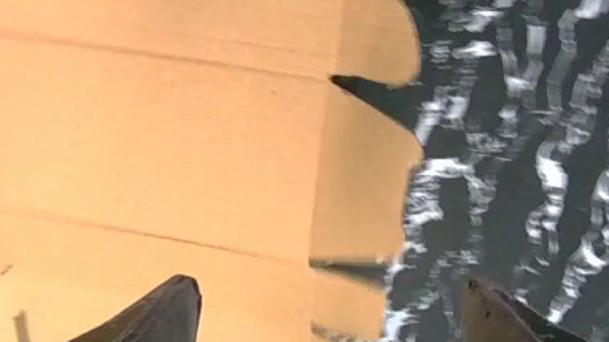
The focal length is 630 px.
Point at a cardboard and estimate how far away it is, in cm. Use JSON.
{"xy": [245, 159], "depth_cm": 37.9}
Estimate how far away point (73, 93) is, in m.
0.345
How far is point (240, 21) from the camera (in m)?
0.359
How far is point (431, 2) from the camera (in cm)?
37.9
